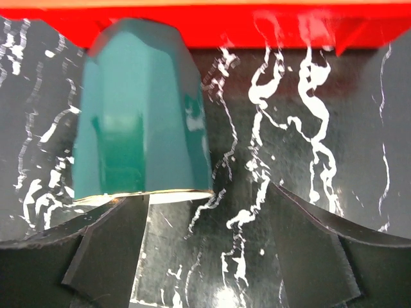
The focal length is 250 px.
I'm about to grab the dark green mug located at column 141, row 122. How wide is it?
0.070 metres.
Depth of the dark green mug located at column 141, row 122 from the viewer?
0.125 metres.
